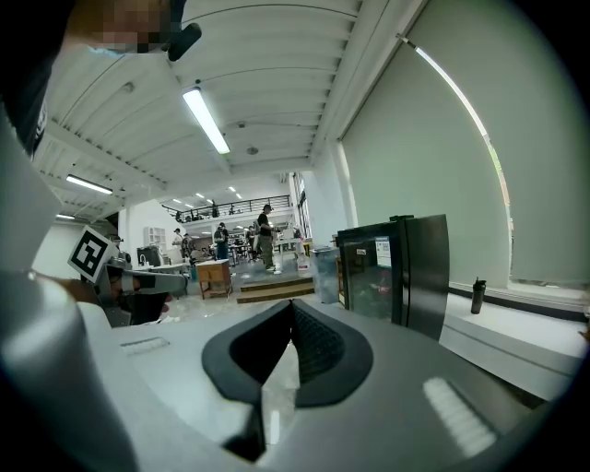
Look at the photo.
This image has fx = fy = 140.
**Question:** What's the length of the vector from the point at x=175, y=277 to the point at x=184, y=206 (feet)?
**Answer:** roughly 21.7 ft

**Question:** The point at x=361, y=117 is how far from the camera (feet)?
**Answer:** I'd say 4.6 ft.

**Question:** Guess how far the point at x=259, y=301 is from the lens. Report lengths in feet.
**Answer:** 7.6 ft.

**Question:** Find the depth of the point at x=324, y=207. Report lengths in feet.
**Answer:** Estimated at 9.3 ft.

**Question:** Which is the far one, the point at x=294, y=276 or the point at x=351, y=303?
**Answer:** That's the point at x=294, y=276.

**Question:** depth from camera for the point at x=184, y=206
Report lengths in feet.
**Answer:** The camera is 16.4 ft from the point at x=184, y=206.

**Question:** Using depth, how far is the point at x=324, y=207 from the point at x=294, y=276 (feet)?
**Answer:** roughly 5.2 ft

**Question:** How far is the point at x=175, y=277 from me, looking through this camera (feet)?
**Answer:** Somewhere near 0.6 ft.

